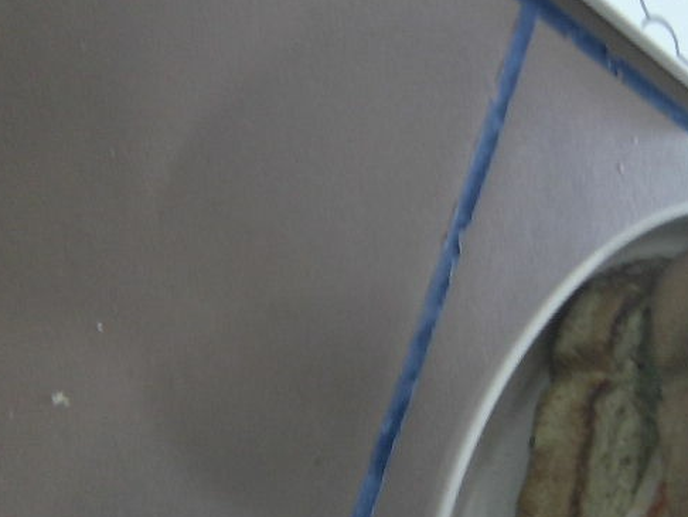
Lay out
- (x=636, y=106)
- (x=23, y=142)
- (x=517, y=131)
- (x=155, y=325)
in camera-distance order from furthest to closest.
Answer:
(x=636, y=106)
(x=517, y=131)
(x=155, y=325)
(x=23, y=142)

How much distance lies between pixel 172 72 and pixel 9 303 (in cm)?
8.7

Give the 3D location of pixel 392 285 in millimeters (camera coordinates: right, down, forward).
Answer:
(19, 11, 259)

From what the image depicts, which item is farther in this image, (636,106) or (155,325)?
(636,106)

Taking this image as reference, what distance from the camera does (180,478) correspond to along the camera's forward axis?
0.227 metres

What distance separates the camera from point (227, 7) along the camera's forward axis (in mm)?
220

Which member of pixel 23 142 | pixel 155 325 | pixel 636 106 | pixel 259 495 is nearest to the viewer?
pixel 23 142

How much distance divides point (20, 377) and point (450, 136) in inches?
6.94

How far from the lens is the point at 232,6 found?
221mm

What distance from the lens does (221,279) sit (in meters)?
0.228

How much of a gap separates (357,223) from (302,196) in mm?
25

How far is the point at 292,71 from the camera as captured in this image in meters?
0.232

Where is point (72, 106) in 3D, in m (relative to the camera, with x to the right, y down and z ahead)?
(-0.081, -0.046, 0.202)

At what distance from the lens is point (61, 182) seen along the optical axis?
0.203 meters

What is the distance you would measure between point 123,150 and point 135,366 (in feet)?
0.227

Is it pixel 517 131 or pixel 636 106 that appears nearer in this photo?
pixel 517 131

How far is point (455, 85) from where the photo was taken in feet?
0.867

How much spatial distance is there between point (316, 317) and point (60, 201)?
0.095 meters

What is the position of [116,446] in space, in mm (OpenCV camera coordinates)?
(-74, 61, 217)

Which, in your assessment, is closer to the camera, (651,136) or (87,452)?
(87,452)

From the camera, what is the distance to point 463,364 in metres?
0.278

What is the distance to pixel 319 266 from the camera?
0.244 meters

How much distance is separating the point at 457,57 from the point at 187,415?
171 millimetres
